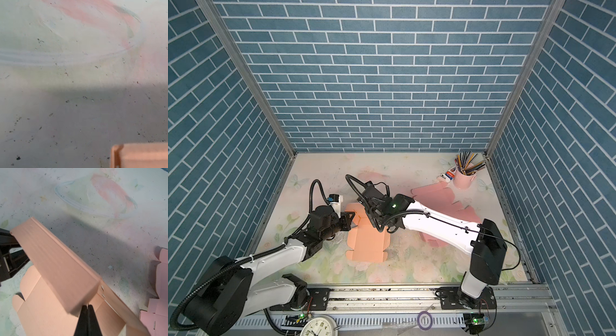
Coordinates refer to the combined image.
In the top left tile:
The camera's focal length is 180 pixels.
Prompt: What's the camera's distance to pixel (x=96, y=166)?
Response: Somewhere near 7 in.

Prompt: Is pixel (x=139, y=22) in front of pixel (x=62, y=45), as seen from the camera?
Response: no

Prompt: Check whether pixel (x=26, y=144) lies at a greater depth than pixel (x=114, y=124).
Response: no

